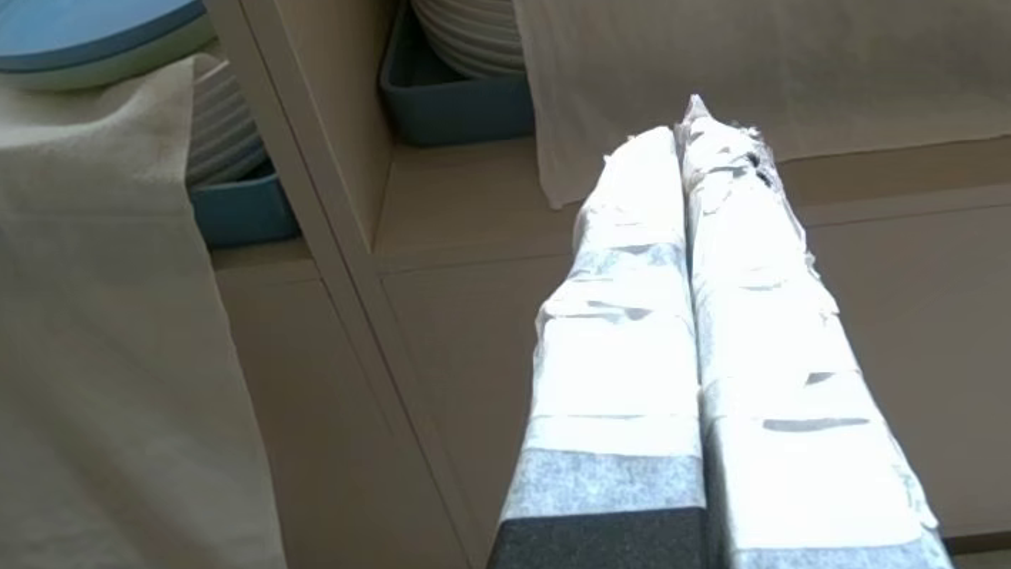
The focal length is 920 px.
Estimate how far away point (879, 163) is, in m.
0.48
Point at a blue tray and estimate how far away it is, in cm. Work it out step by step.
Location: (452, 109)
Edge pixels: (384, 56), (507, 137)
Apparent size = sqrt((507 - 384)^2 + (137 - 56)^2) = 147 px
True size ≈ 8.4 cm
Depth = focal length * true size / apparent size = 920 * 8.4 / 147 = 52.6 cm
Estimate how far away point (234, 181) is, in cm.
48.2
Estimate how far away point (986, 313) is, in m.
0.52
